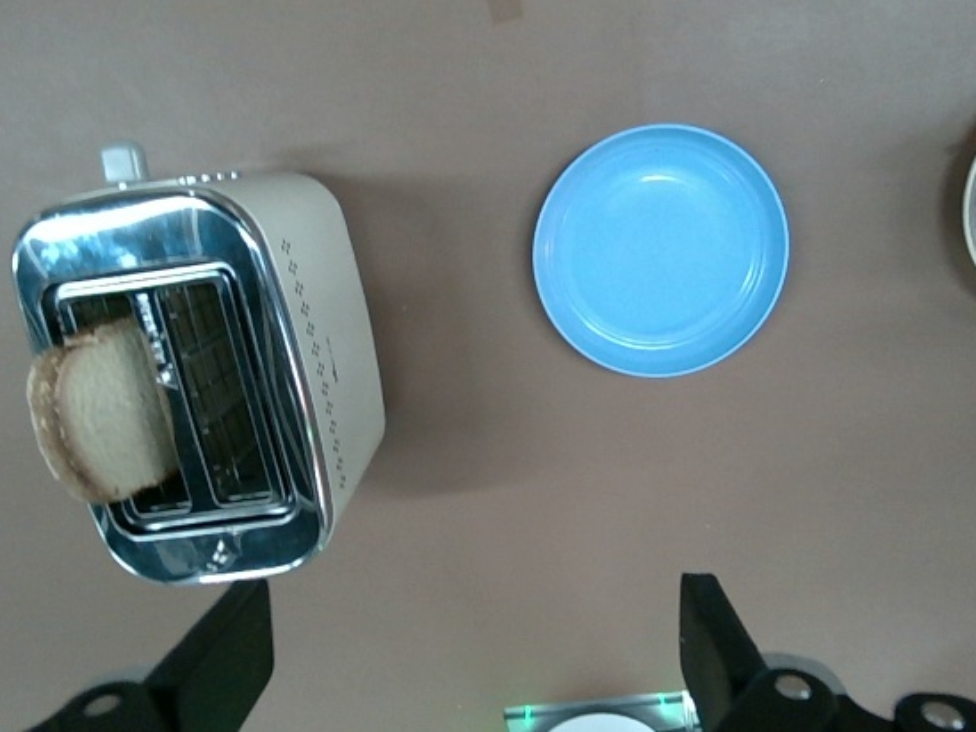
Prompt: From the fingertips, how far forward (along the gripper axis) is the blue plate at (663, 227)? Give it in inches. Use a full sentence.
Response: Moving straight along its axis, the tool tip reaches the level of the blue plate at (663, 227) after 15.5 in.

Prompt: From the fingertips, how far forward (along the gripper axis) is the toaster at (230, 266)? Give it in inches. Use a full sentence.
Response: Moving straight along its axis, the tool tip reaches the level of the toaster at (230, 266) after 8.9 in.

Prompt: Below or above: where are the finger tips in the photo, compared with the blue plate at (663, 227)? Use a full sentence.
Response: In the photo, the finger tips are below the blue plate at (663, 227).

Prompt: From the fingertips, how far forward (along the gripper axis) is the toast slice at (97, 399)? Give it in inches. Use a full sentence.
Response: Moving straight along its axis, the tool tip reaches the level of the toast slice at (97, 399) after 8.6 in.

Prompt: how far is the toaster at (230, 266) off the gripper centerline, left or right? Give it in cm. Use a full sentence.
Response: The arm's lateral step to align the jaws with the toaster at (230, 266) is 15.4 cm left.

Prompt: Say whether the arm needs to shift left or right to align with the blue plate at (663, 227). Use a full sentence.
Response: For alignment with the blue plate at (663, 227), the direction of travel is right.

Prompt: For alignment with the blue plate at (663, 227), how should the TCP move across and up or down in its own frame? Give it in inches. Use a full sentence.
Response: To line the gripper up with the blue plate at (663, 227) in its own frame, it should move 4.7 in right and 4.3 in up.

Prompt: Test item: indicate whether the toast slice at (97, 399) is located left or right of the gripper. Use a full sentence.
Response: From the hand's current position, the toast slice at (97, 399) is to the left.

